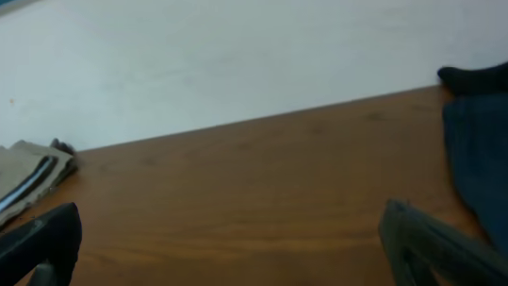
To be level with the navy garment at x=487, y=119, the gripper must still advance 258mm.
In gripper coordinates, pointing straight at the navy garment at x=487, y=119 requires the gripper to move down.
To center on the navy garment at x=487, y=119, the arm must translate right.
